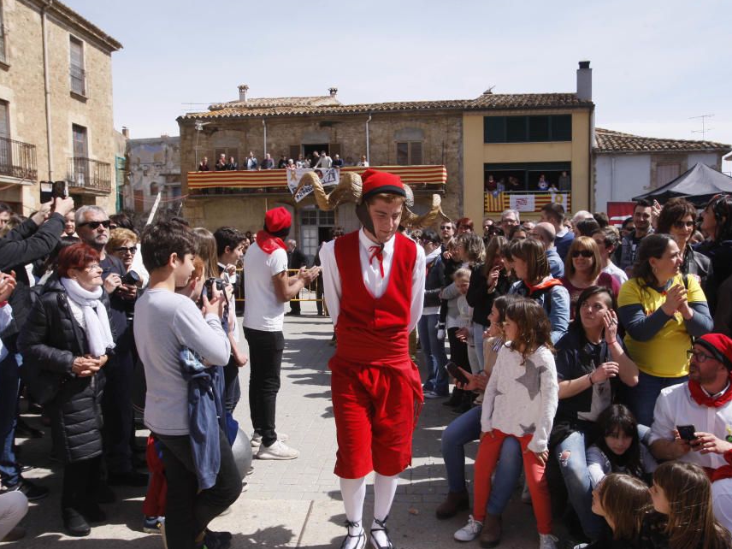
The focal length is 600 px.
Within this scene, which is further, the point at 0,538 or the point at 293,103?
the point at 293,103

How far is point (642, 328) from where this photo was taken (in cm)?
351

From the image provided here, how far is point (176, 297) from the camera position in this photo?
2.90m

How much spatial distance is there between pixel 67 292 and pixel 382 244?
6.19 feet

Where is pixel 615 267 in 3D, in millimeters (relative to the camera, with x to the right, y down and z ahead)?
(2086, -61, 4900)

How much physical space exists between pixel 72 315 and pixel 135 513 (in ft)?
4.29

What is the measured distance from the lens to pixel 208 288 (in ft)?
11.5

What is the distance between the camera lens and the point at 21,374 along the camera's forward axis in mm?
3587

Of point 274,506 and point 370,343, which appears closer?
point 370,343

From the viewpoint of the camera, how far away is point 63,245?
4.36 meters

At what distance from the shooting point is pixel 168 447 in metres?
2.95

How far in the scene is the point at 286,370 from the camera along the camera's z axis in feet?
25.2

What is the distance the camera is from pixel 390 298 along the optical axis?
124 inches

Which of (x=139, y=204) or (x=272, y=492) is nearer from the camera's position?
(x=272, y=492)

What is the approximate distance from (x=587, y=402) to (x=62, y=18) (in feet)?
75.1

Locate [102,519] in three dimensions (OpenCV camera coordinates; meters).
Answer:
(-1.59, 1.48, 3.66)

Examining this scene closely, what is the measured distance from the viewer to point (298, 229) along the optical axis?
28043 millimetres

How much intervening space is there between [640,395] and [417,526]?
157cm

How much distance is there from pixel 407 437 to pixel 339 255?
1.06 meters

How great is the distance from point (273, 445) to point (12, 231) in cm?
239

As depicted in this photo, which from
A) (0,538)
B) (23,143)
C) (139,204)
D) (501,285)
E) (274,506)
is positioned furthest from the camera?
(139,204)

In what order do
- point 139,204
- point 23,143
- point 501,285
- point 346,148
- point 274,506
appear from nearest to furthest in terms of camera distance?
1. point 274,506
2. point 501,285
3. point 23,143
4. point 346,148
5. point 139,204

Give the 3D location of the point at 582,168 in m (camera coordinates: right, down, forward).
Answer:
(9.84, -4.83, 26.68)
